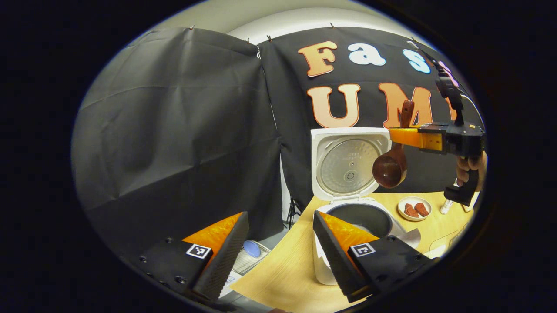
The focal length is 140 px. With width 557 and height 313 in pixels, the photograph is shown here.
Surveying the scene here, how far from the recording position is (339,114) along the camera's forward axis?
0.781m

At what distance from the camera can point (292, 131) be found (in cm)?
104.7

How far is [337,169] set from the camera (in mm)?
378

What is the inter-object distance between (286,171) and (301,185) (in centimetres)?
18.9

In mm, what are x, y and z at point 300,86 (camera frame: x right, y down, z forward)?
(162, -602, 893)

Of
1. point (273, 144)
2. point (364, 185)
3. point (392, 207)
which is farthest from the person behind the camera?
point (273, 144)

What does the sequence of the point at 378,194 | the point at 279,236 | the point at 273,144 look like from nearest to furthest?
the point at 378,194, the point at 273,144, the point at 279,236

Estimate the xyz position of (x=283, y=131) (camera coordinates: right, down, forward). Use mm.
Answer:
(36, -239, 1081)

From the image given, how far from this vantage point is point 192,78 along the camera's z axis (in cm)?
46.6

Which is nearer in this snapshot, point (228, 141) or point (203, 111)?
point (203, 111)

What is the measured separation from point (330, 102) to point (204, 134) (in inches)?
30.16

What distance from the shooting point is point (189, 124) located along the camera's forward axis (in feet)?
1.626

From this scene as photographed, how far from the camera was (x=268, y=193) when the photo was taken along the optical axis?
1.014m

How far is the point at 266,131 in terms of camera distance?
97.2cm

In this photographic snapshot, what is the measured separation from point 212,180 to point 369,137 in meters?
0.661

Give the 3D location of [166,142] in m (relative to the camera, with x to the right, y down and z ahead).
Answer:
(-0.442, -0.072, 0.412)

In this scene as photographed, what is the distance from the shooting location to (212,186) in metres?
0.609

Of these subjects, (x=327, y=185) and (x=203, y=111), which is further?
(x=203, y=111)

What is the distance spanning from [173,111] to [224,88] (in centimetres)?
33.0

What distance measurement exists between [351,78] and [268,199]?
1.121 metres

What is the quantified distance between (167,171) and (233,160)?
14.45 inches

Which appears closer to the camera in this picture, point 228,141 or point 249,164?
point 228,141

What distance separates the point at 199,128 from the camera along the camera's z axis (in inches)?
21.04
